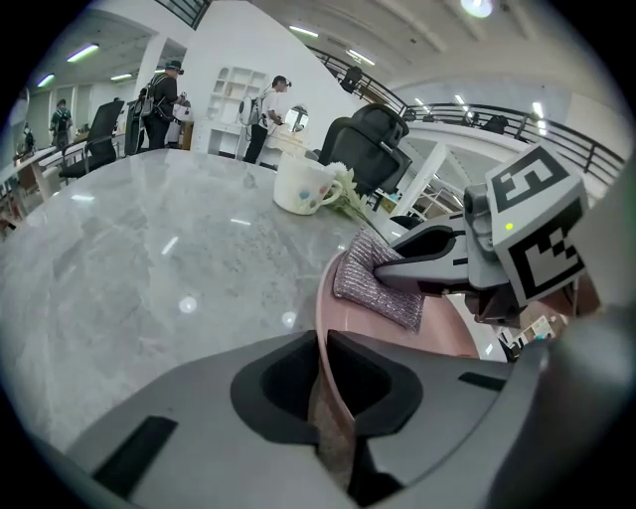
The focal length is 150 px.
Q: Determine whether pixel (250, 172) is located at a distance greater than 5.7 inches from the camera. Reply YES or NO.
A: YES
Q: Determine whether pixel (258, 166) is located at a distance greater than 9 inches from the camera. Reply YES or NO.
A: YES
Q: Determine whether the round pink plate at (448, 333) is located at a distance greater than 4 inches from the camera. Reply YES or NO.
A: YES
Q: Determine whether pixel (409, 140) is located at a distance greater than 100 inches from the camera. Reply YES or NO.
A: YES
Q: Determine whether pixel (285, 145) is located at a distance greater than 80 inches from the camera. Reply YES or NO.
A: YES
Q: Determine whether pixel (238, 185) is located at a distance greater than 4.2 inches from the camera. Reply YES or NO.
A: YES
